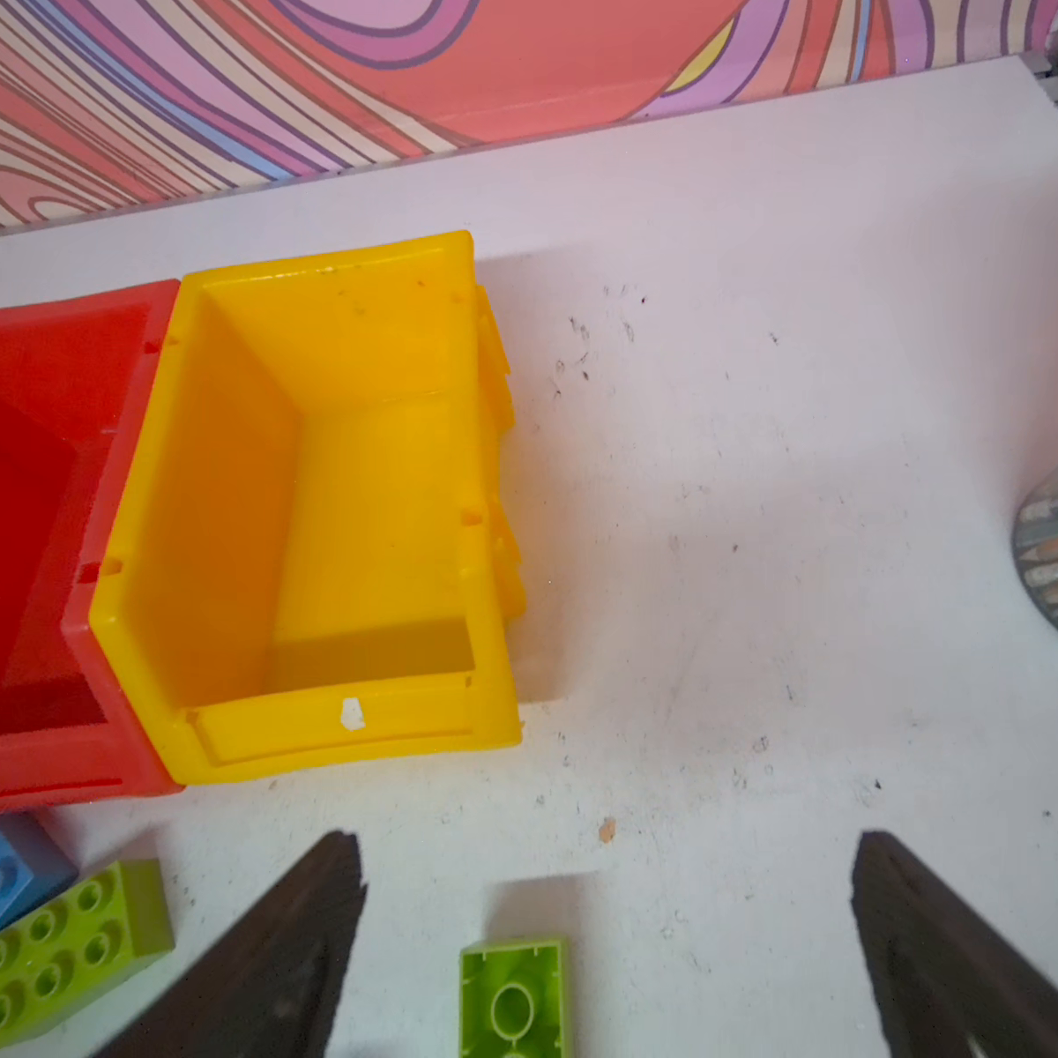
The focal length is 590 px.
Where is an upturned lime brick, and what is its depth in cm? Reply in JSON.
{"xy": [512, 994], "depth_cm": 18.8}
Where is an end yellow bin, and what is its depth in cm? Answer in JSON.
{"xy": [334, 733], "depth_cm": 20.5}
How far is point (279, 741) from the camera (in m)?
0.206
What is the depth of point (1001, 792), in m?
0.211
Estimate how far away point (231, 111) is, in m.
0.395
